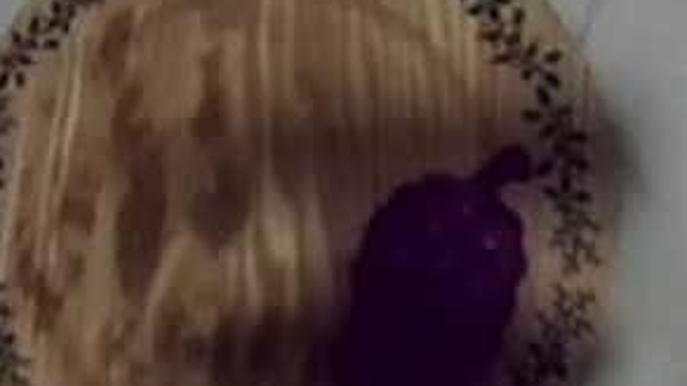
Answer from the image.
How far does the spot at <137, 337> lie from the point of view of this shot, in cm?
39.2 centimetres.
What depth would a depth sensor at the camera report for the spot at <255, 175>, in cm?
39.3 centimetres.
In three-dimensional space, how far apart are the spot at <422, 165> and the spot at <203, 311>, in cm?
11.2 centimetres.
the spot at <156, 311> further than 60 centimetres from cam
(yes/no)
No.
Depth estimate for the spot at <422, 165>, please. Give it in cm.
37.9 centimetres.
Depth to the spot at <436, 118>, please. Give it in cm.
38.0 centimetres.
